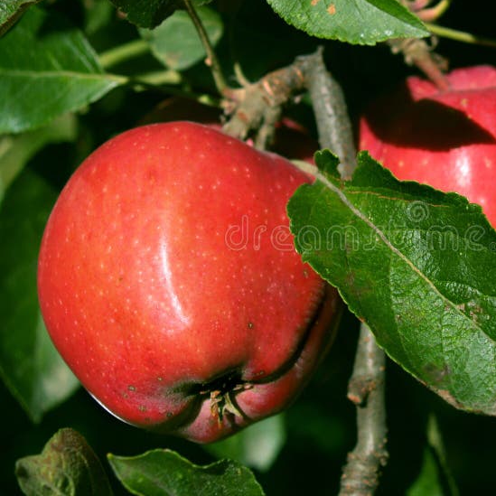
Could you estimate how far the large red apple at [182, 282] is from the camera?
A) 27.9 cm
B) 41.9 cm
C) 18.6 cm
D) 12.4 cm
A)
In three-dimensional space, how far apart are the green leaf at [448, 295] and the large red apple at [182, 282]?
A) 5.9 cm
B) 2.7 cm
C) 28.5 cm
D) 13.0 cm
A)
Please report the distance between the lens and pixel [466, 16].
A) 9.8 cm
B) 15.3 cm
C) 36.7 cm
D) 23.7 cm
C)
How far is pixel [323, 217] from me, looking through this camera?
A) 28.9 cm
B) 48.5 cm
A)
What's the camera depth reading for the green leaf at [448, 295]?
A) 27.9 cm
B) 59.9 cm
A)
